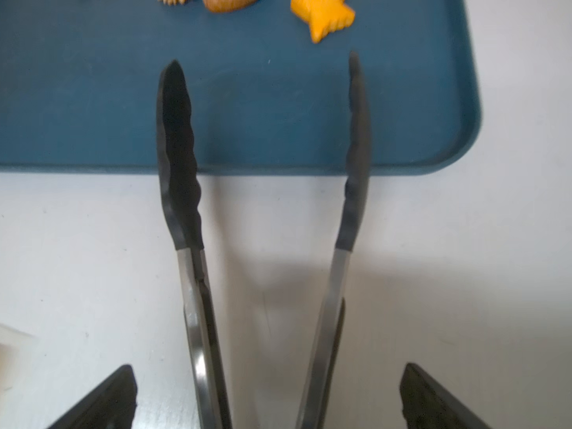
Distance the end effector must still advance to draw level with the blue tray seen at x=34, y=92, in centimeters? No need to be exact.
Estimated 15 centimeters.
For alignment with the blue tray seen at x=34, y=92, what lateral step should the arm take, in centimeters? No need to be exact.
From here, 17 centimeters left.
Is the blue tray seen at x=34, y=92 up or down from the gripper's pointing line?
Shift up.
